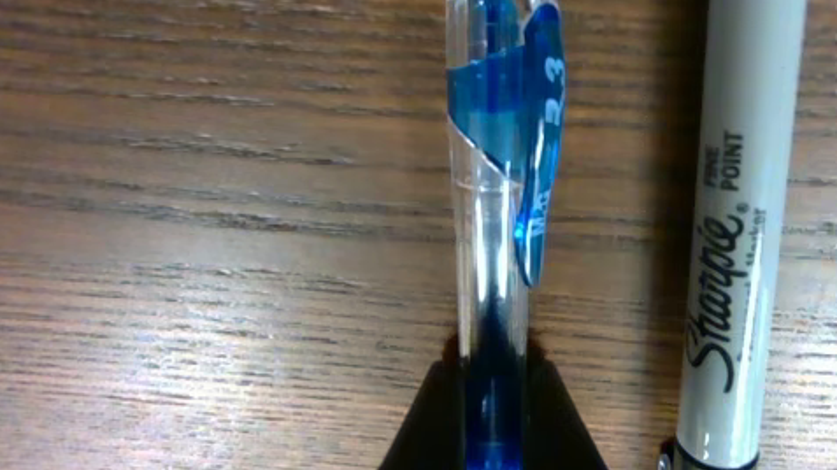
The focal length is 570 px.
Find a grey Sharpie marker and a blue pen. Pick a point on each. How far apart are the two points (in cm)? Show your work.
Grey Sharpie marker: at (748, 170), depth ≈ 7.3 cm
Blue pen: at (502, 134), depth ≈ 7.7 cm
Gap in the image plane ≈ 3.2 cm
Depth gap = 7.7 - 7.3 = 0.4 cm
Straight-line distance = sqrt(gap in the image plane^2 + depth gap^2) = sqrt(3.2^2 + 0.4^2) = 3.2 cm
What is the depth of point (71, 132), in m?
0.09
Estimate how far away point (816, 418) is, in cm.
9.7
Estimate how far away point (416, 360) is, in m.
0.10
